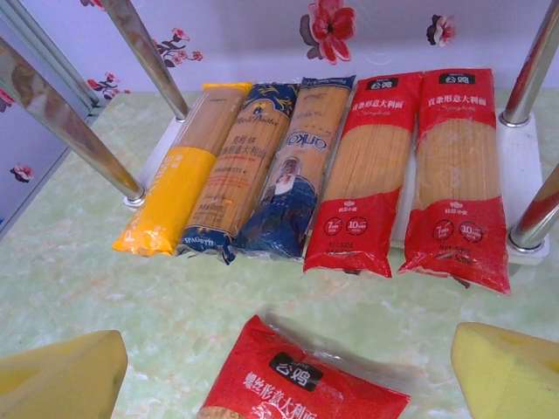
<question>Find the distance between the spot at pixel (513, 225) and the camera. Give it in centimetres.</question>
<answer>31.9 cm</answer>
<question>Give me the range from the camera to the spot at pixel (213, 264). Give it in centimetres.</question>
<answer>45.9 cm</answer>
<question>What's the depth of the spot at pixel (137, 186) in this frame in centimetres?</question>
<answer>46.2 cm</answer>
